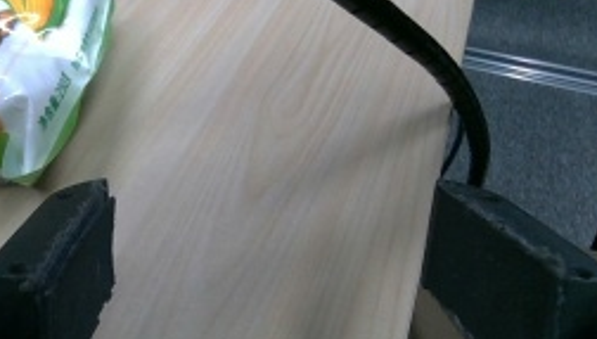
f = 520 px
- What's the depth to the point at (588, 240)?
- ~102.2 centimetres
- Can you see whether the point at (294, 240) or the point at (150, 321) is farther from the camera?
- the point at (294, 240)
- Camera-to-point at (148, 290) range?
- ~17.9 centimetres
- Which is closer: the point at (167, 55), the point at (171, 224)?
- the point at (171, 224)
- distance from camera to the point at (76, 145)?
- ~22.3 centimetres
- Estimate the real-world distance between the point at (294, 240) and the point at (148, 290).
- ~5.8 centimetres
